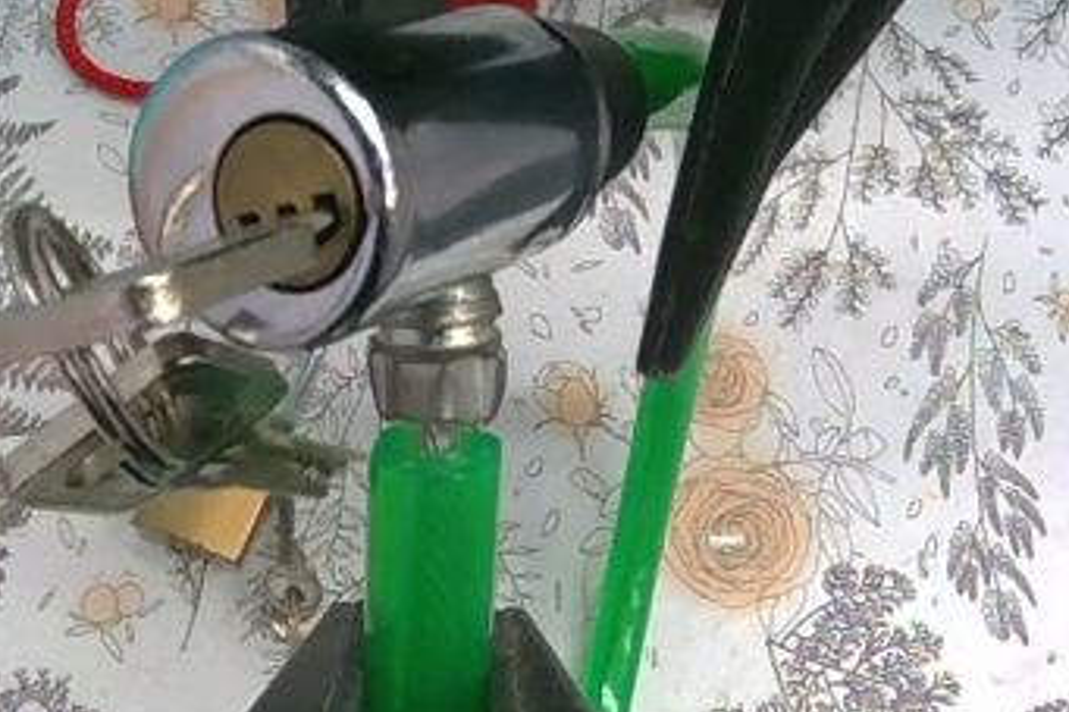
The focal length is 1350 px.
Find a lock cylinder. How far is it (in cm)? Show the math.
Location: (431, 133)
Edge pixels: (373, 26), (409, 303)
Size in the image = √((409 - 373)² + (303 - 26)²) = 279 px
True size ≈ 2.0 cm
Depth = focal length × true size / size in the image = 1350 × 2.0 / 279 = 9.7 cm
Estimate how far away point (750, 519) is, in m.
0.348
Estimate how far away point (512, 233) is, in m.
0.104
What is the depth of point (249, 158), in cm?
8.9
